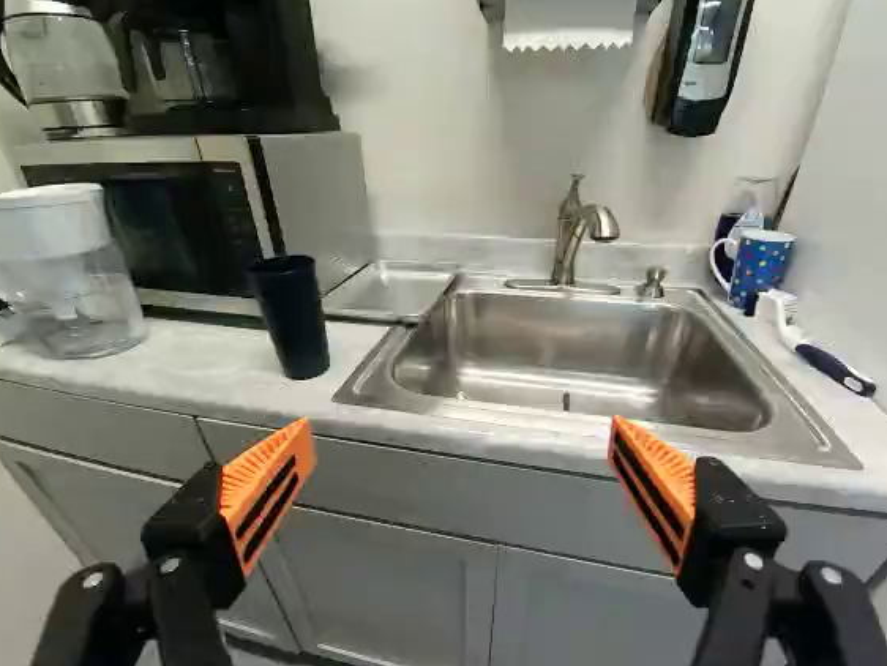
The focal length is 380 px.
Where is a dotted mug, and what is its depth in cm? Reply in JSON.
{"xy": [759, 264], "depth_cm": 69.7}
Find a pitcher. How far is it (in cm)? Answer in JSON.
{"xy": [54, 270], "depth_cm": 53.7}
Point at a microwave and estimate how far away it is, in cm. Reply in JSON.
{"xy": [174, 226], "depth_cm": 63.0}
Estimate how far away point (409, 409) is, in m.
0.496
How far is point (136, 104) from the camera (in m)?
0.620
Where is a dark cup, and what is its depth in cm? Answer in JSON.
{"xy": [288, 316], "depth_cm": 50.8}
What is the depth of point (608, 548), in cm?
49.2
